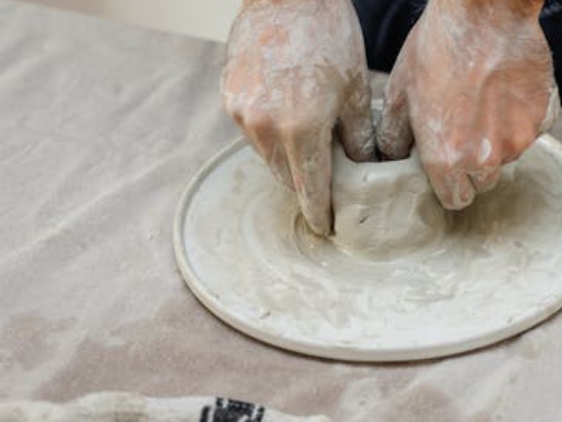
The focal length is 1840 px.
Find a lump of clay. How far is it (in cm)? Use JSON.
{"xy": [383, 206], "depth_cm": 128.2}
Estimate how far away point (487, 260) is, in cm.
128.8
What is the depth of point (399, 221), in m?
1.286
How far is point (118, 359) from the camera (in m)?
1.221
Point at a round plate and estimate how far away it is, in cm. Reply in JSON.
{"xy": [391, 291], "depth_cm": 126.4}
